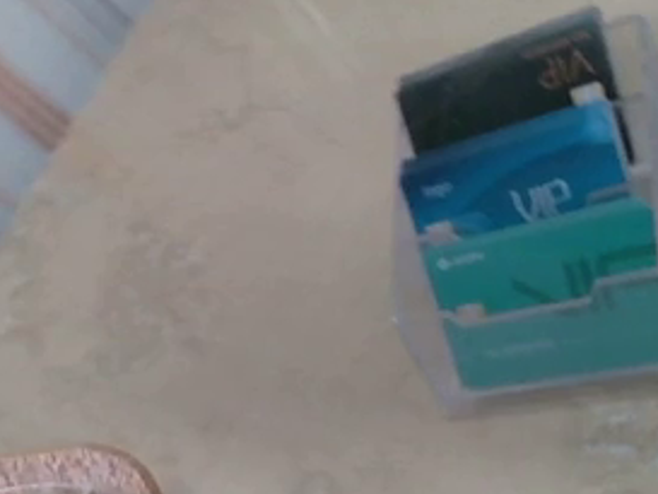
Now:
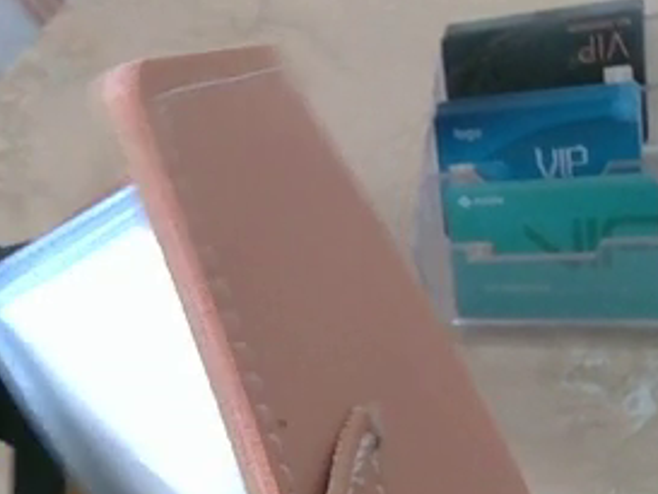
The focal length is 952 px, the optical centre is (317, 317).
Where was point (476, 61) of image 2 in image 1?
[435, 109]
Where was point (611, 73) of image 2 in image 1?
[578, 94]
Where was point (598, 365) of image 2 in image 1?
[624, 421]
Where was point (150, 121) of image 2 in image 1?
moved
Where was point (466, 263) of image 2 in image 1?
[459, 330]
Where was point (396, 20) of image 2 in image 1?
[376, 82]
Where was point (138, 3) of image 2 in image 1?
[134, 116]
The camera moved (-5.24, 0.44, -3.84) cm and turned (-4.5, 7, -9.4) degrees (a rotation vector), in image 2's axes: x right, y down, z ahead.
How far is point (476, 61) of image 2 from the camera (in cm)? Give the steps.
In image 1: (435, 109)
Lens distortion: small
Without the rotation = (435, 109) rotated by (4.5, -7, 9.4) degrees = (359, 45)
Parallax in x = 359 − 476 = -117 px
Pixels from centre = 359 − 317 = 42 px
Depth = (focal length × move right − pixels from centre × move ahead) / parallax = (952 × (-5.24) − 42 × (-3.84)) / (-117) = (-4988.48 − (-161.28)) / (-117) = -4827.2 / (-117) = 41.3 cm
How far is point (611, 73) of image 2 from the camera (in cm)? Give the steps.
In image 1: (578, 94)
Lens distortion: small
Without the rotation = (578, 94) rotated by (4.5, -7, 9.4) degrees = (499, 57)
Parallax in x = 499 − 611 = -112 px
Pixels from centre = 499 − 317 = 182 px
Depth = (focal length × move right − pixels from centre × move ahead) / parallax = (952 × (-5.24) − 182 × (-3.84)) / (-112) = (-4988.48 − (-698.88)) / (-112) = -4289.6 / (-112) = 38.3 cm
